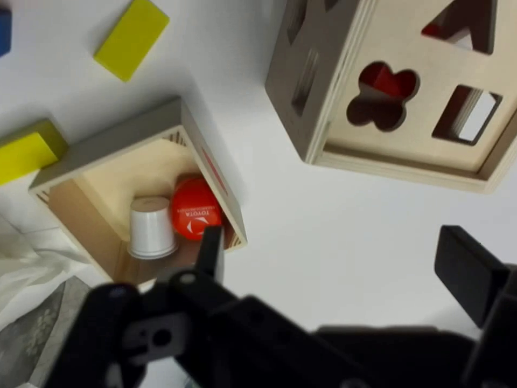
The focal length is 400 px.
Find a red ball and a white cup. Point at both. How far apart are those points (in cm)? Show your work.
Red ball: pixel (195, 201), depth ~ 35.0 cm
White cup: pixel (150, 229), depth ~ 35.5 cm
Gap across the image ~ 4.8 cm
Depth gap = 35.5 - 35.0 = 0.5 cm
Distance = sqrt(gap across the image**2 + depth gap**2) = sqrt(4.8**2 + 0.5**2) = 4.8 cm
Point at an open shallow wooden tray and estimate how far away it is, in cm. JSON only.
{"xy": [200, 153], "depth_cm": 31.8}
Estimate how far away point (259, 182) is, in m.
0.40
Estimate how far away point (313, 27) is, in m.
0.25
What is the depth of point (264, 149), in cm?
38.0
